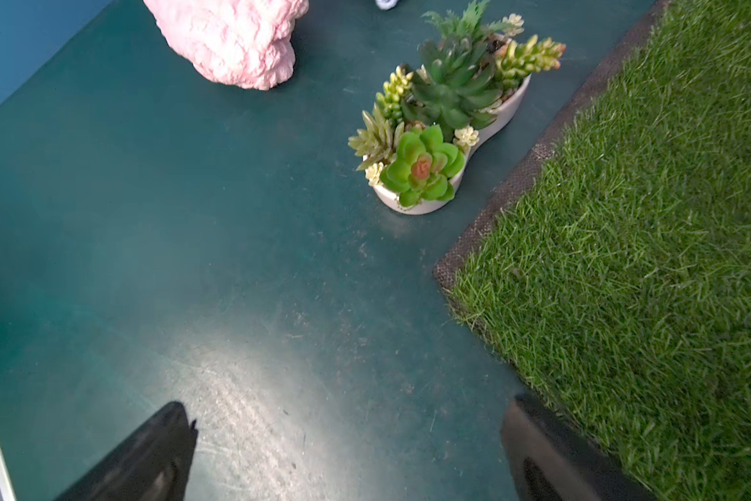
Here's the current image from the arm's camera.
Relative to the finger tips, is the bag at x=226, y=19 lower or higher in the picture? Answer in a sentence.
In the picture, the bag at x=226, y=19 appears higher than the finger tips.
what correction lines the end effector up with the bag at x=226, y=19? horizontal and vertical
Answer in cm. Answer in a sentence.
It needs 11.0 centimeters to the left and 12.4 centimeters up.
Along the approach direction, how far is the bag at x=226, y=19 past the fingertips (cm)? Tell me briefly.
About 28.8 centimeters, forward only.
